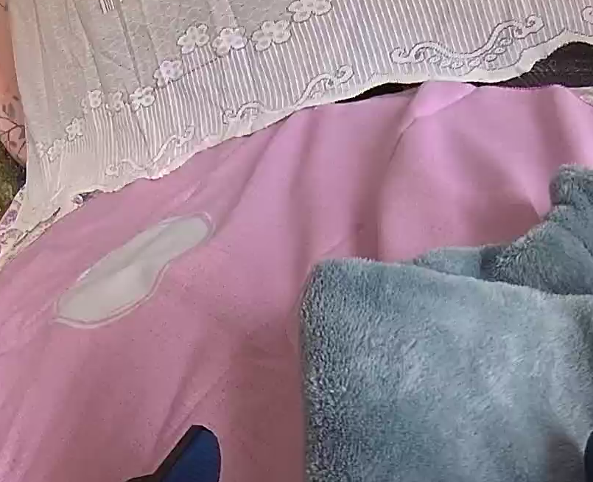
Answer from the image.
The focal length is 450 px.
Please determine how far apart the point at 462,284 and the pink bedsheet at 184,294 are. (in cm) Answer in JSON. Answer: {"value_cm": 19.1}
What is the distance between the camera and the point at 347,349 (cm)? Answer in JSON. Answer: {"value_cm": 12.1}
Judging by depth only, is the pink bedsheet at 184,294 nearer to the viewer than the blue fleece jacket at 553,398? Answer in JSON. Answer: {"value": false}
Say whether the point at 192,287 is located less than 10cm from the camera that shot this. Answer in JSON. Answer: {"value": false}
